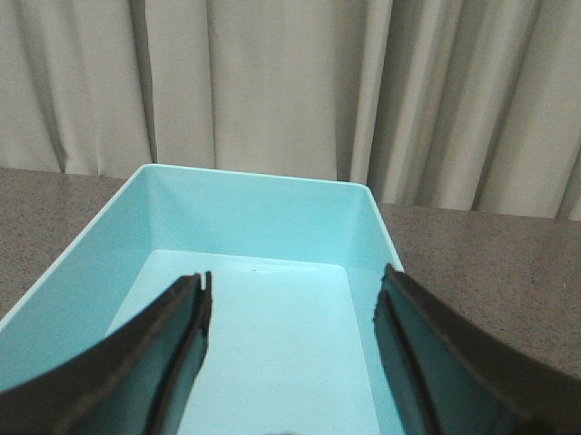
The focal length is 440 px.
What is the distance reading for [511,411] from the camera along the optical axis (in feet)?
0.198

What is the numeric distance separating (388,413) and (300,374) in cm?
7.5

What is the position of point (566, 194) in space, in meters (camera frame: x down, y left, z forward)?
(-0.005, -0.429, 0.701)

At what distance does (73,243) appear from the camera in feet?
1.041

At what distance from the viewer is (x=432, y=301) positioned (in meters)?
0.096

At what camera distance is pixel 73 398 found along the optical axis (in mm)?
64

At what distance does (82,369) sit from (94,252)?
30.1 centimetres

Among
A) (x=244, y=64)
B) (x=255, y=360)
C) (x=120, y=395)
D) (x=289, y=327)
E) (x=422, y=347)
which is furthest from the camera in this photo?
(x=244, y=64)

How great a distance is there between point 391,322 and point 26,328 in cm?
23.7

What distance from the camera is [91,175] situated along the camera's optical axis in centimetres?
67.9

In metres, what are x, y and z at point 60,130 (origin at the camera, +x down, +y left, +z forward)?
(-0.098, 0.337, 0.655)

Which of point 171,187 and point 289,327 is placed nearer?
point 289,327

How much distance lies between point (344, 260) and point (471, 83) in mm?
336

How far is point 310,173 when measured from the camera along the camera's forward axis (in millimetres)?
677

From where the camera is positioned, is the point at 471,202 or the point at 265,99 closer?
the point at 265,99

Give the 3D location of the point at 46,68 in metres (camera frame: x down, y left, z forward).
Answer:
(-0.179, 0.338, 0.621)

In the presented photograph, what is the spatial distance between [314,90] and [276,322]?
1.117ft

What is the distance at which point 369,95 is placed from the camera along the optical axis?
61.8cm

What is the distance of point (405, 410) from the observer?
9.7cm

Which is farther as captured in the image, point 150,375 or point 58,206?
point 58,206

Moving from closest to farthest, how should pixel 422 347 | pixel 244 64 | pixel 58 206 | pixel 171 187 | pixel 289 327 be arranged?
pixel 422 347
pixel 289 327
pixel 171 187
pixel 58 206
pixel 244 64

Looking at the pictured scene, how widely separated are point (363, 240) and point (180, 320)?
0.353m

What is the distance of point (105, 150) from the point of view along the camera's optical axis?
2.147 feet
